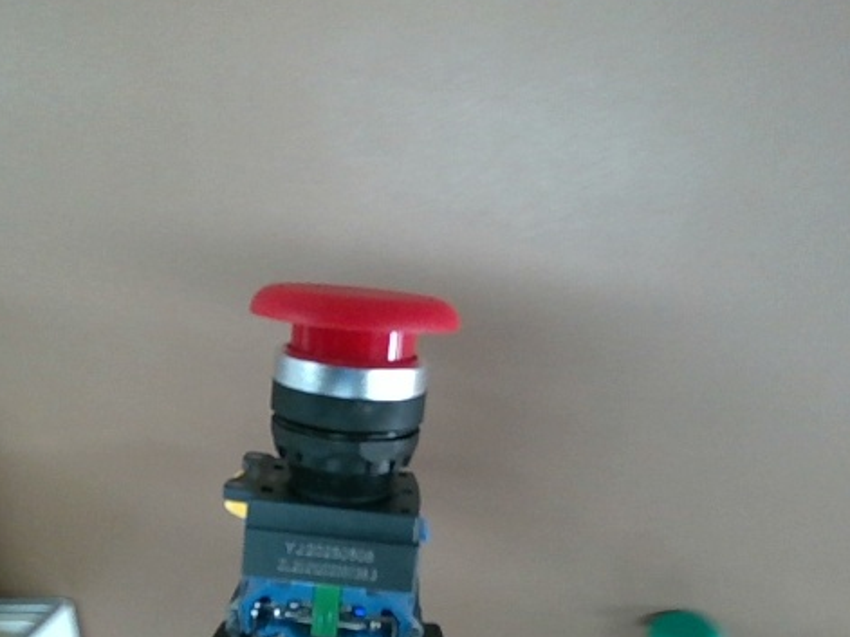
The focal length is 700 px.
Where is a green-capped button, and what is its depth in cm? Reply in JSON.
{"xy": [677, 634], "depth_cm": 40.3}
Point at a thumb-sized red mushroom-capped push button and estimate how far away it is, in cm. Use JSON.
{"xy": [349, 327], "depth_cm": 12.7}
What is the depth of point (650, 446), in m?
0.396
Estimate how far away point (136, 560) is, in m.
0.463
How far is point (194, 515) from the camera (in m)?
0.448
